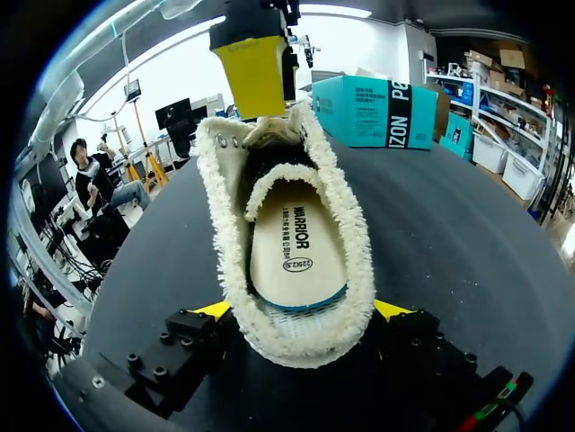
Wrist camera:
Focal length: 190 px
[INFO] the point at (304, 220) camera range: 5 inches
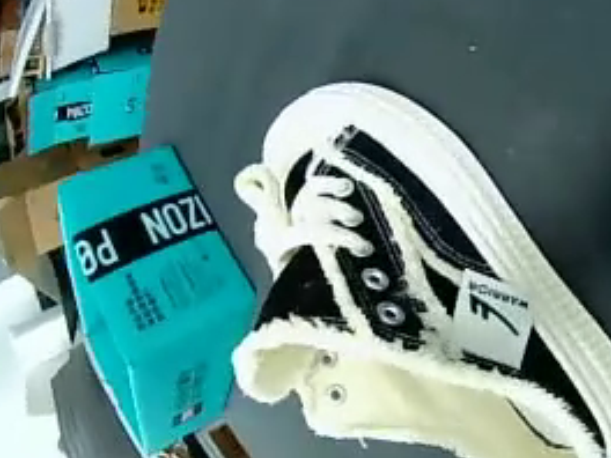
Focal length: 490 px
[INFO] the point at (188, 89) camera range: 19 inches
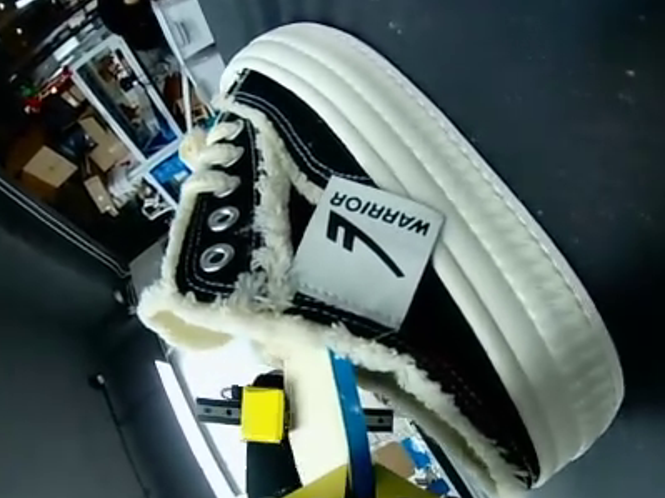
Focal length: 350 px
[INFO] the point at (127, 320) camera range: 134 inches
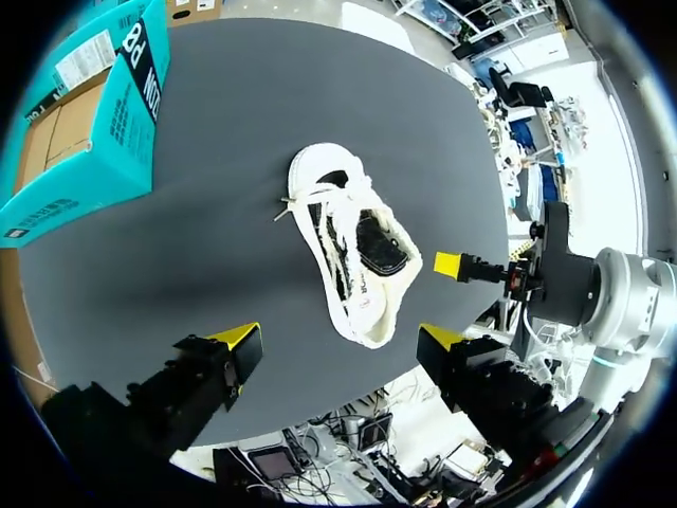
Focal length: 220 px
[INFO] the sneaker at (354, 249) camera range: 8 inches
